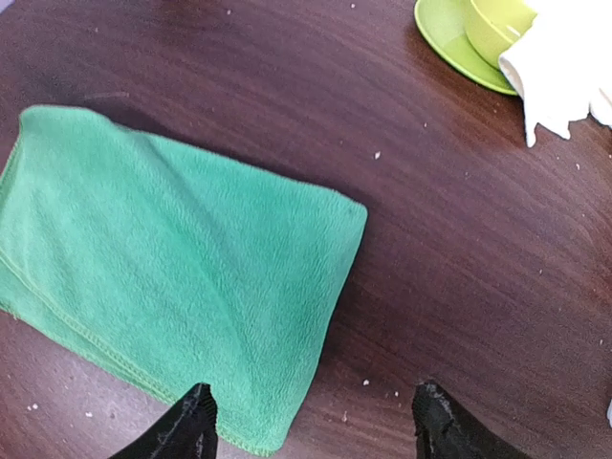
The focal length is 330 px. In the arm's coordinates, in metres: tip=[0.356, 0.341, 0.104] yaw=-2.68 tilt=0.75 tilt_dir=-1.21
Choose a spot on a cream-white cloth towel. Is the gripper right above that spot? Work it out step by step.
Cream-white cloth towel: at (557, 66)
Going straight down, the gripper lands at: (304, 374)
Gap right in the image ≈ 0.216 m
Gap up in the image ≈ 0.213 m
Image right, in the arm's axes = (cos(yaw), sin(yaw)) = (cos(-2.68), sin(-2.68)) = (-0.895, -0.445)
Image up, in the arm's axes = (-sin(yaw), cos(yaw)) = (0.445, -0.895)
Move = gap right × image right + gap up × image up = 0.216 × (-0.895, -0.445) + 0.213 × (0.445, -0.895) = (-0.099, -0.287) m
Target = tip + move = (0.356, 0.341) + (-0.099, -0.287) = (0.257, 0.054) m
Length of the move = √((-0.099)² + (-0.287)²) = 0.304 m
Lined up (within 0.02 m)? 0.304 ≥ 0.02, so no
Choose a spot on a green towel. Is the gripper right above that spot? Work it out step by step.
Green towel: at (182, 265)
Going straight down, the gripper lands at: (304, 374)
Gap right in the image ≈ -0.069 m
Gap up in the image ≈ 0.059 m
Image right, in the arm's axes = (cos(yaw), sin(yaw)) = (cos(-2.68), sin(-2.68)) = (-0.895, -0.445)
Image up, in the arm's axes = (-sin(yaw), cos(yaw)) = (0.445, -0.895)
Move = gap right × image right + gap up × image up = -0.069 × (-0.895, -0.445) + 0.059 × (0.445, -0.895) = (0.088, -0.022) m
Target = tip + move = (0.356, 0.341) + (0.088, -0.022) = (0.444, 0.319) m
Length of the move = √(0.088² + (-0.022)²) = 0.091 m
Lined up (within 0.02 m)? 0.091 ≥ 0.02, so no
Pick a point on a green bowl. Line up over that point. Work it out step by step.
Green bowl: at (504, 18)
Going straight down, the gripper lands at: (304, 374)
Gap right in the image ≈ 0.217 m
Gap up in the image ≈ 0.314 m
Image right, in the arm's axes = (cos(yaw), sin(yaw)) = (cos(-2.68), sin(-2.68)) = (-0.895, -0.445)
Image up, in the arm's axes = (-sin(yaw), cos(yaw)) = (0.445, -0.895)
Move = gap right × image right + gap up × image up = 0.217 × (-0.895, -0.445) + 0.314 × (0.445, -0.895) = (-0.054, -0.378) m
Target = tip + move = (0.356, 0.341) + (-0.054, -0.378) = (0.302, -0.037) m
Length of the move = √((-0.054)² + (-0.378)²) = 0.382 m
Lined up before the move (within 0.02 m)? 0.382 ≥ 0.02, so no
